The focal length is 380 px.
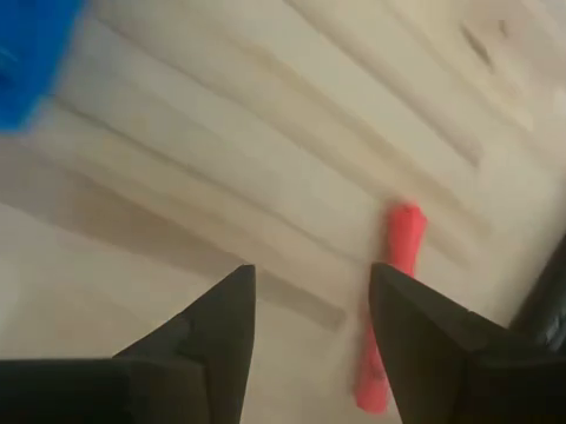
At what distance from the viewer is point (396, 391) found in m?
0.087

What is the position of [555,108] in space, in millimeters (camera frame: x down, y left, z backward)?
(-65, -171, -240)

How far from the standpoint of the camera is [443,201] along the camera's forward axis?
22.7 cm

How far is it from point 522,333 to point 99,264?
0.876 ft

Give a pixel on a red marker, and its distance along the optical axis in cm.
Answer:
[405, 242], 20.8 cm

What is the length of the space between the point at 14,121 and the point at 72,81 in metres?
0.061

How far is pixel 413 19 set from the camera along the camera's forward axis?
0.660ft

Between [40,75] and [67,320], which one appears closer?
[40,75]

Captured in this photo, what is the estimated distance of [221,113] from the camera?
181mm

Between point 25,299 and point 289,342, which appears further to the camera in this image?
point 289,342

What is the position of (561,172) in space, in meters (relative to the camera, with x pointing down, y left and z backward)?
(-0.026, -0.182, -0.250)

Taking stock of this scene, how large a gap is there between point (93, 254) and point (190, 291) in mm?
49

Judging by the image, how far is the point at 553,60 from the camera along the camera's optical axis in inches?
9.15

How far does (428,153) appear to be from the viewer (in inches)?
8.59

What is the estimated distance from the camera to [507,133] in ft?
0.761

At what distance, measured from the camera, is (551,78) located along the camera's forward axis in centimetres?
23.4

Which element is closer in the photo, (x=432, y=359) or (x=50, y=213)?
(x=432, y=359)

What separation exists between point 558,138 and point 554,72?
0.041 m
